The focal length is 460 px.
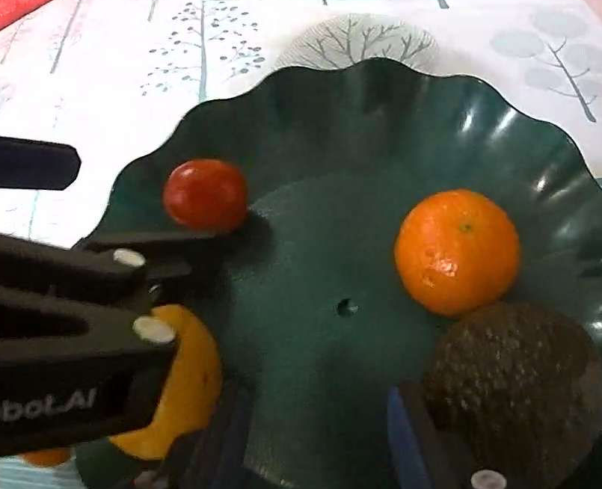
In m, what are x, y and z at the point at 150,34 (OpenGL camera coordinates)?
(-0.112, 0.157, -0.302)

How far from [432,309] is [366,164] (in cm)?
7.9

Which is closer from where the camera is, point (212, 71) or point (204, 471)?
point (204, 471)

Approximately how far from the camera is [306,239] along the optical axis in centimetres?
19.3

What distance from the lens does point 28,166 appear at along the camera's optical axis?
0.463 ft

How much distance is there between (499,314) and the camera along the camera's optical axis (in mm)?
121

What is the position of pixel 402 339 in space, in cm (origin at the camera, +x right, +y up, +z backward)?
(3.8, -3.6, -16.6)

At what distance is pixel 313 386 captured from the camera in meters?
0.17

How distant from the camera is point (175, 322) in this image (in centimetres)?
14.4

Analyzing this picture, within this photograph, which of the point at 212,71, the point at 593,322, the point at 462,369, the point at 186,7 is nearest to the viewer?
the point at 462,369

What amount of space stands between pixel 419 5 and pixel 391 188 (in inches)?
5.99

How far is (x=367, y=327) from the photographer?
17.1 centimetres

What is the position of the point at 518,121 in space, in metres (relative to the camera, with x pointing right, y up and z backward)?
(0.094, 0.055, -0.178)

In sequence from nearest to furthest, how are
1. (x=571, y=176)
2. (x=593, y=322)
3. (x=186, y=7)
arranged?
(x=593, y=322) → (x=571, y=176) → (x=186, y=7)

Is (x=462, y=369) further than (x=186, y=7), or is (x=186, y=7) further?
(x=186, y=7)

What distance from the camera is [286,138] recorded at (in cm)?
21.2

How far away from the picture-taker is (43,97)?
299 mm

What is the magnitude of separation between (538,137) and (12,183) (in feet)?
0.68

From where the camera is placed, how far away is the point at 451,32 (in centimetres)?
24.6

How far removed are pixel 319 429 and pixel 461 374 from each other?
67 millimetres

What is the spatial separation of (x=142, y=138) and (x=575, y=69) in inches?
10.12

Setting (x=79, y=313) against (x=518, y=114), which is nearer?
(x=79, y=313)

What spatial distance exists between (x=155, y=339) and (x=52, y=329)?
1.8cm
